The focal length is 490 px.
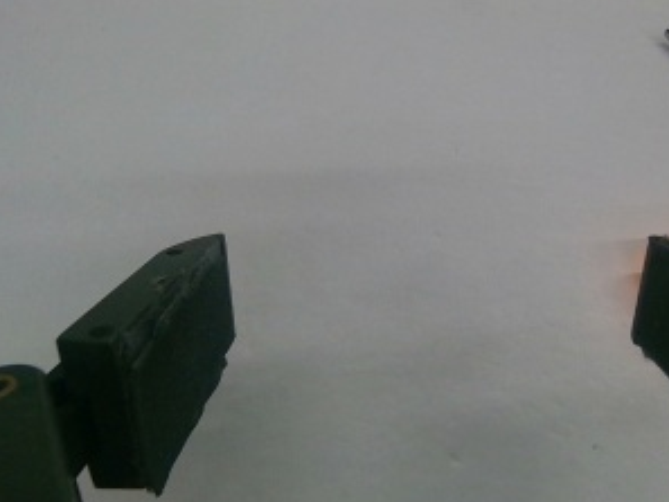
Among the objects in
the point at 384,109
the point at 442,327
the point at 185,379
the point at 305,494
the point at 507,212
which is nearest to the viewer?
the point at 185,379

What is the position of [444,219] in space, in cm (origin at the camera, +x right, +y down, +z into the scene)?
(3.4, -1.0, 14.8)

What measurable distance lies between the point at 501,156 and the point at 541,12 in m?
0.105

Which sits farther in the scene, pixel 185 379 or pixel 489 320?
pixel 489 320

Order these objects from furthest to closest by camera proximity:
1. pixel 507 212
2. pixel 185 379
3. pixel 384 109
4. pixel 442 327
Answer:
pixel 384 109 > pixel 507 212 > pixel 442 327 > pixel 185 379

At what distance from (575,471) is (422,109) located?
12.6 centimetres

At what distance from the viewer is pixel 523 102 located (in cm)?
18.2

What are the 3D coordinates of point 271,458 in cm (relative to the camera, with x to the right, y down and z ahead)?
(-1.3, 4.5, 10.8)

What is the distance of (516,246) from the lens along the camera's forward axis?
5.65 inches

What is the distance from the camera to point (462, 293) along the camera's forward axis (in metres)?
0.133

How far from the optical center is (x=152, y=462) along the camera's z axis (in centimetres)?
6.8

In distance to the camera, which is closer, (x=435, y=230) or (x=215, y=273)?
(x=215, y=273)

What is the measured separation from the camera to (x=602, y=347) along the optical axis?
126mm

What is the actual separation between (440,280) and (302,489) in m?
0.064

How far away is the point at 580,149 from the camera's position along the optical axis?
0.557ft

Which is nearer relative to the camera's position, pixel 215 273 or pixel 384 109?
pixel 215 273

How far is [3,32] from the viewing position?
0.186 metres

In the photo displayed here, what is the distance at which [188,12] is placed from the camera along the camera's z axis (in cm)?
20.1

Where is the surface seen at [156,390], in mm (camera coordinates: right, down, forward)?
(-24, 19, 69)

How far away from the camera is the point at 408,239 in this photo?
0.143m

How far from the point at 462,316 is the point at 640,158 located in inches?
4.01

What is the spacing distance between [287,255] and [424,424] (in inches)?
2.27

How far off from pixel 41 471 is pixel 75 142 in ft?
0.426
